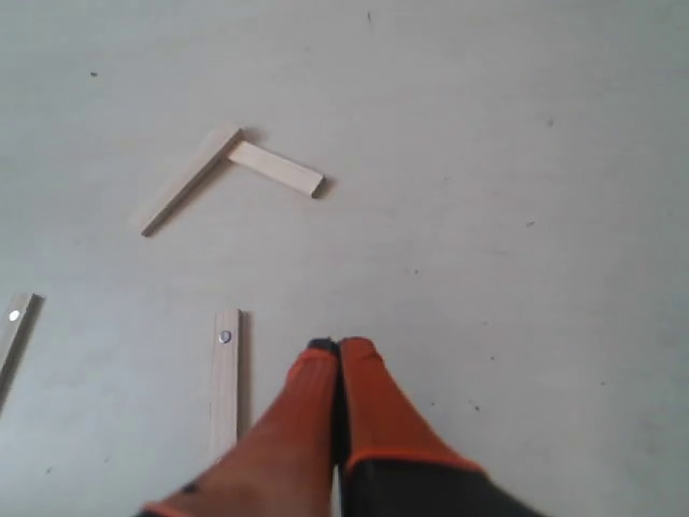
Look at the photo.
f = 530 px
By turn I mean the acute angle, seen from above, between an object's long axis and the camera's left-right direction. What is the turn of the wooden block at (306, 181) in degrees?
33
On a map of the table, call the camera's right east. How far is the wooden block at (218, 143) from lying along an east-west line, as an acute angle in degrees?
46
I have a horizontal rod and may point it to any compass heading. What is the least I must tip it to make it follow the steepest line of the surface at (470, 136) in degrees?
0
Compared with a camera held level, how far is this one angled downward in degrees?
61
